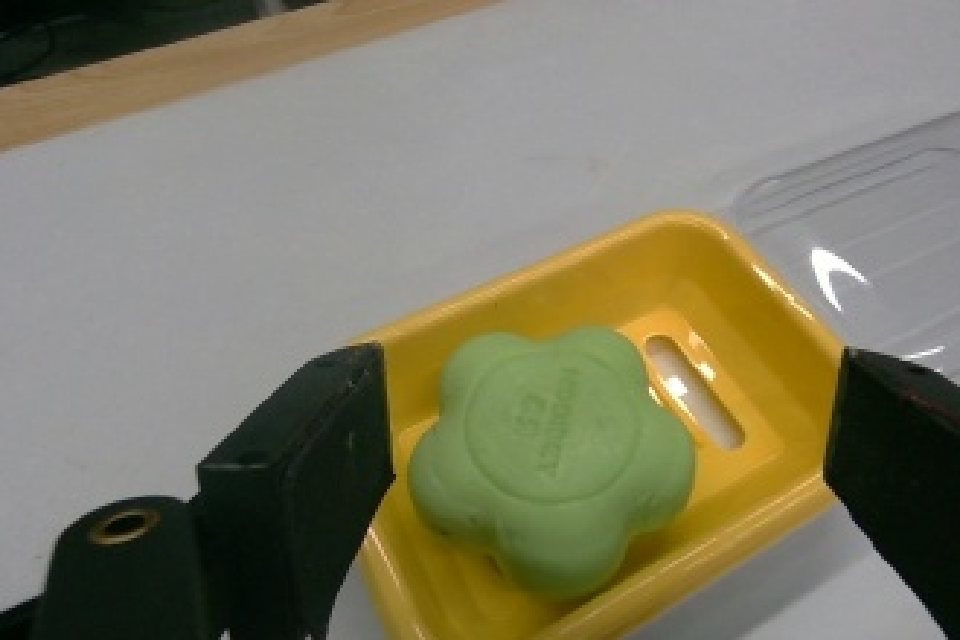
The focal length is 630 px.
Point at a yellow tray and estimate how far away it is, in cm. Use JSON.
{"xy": [667, 280], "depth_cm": 19.5}
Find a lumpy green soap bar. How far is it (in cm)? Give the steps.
Position in the image: (554, 461)
Opposite edges: (443, 374), (666, 523)
Size in pixels = √((666 - 443)² + (523 - 374)²) = 268 px
True size ≈ 6.0 cm
Distance = focal length · true size / size in pixels = 630 · 6.0 / 268 = 14.1 cm
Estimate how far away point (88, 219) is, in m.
0.229
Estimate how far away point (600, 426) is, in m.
0.137
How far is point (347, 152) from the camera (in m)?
0.251
